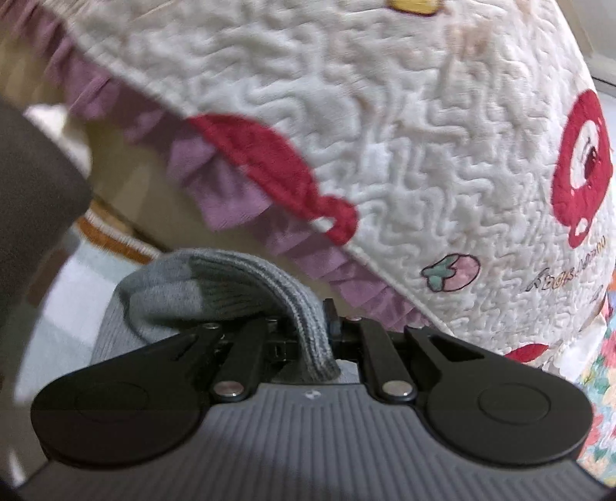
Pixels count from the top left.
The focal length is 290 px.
The camera is separated from the spot at pixel (x=431, y=21) by 15 centimetres.
The camera sees the spot at pixel (x=265, y=114) at a depth of 19 centimetres.
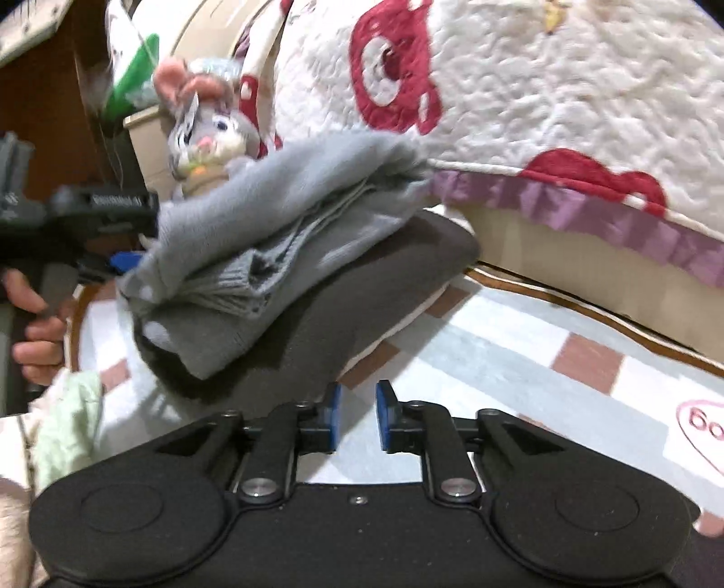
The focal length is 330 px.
The camera is separated from the spot at pixel (x=222, y=503) by 5 centimetres.
The camera sees the spot at pixel (x=341, y=267) at a depth of 26 centimetres.
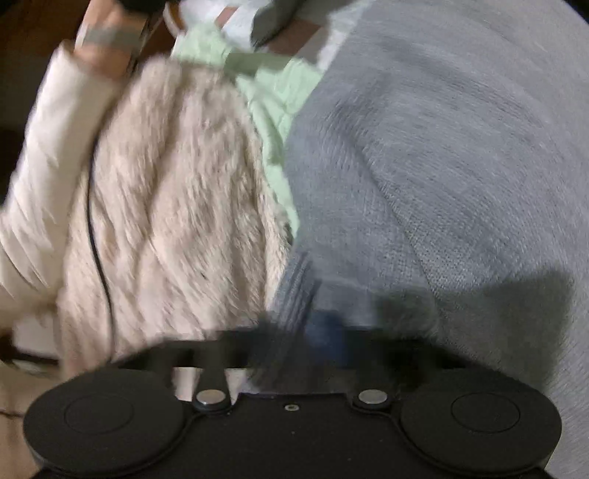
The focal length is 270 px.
The camera is separated from the spot at pixel (x=461, y=83) by 10 centimetres.
The camera sees the spot at pixel (x=335, y=120) at a depth of 12 centimetres.
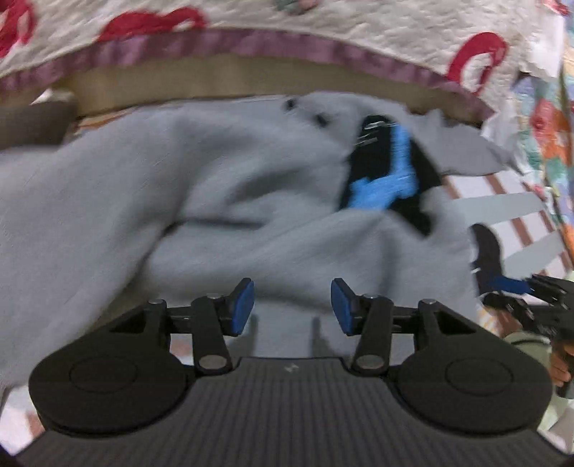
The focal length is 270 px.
The camera is separated from the spot at pixel (x=78, y=103) by 30 centimetres.
The camera sees the spot at pixel (x=183, y=256) at a depth of 20 centimetres.
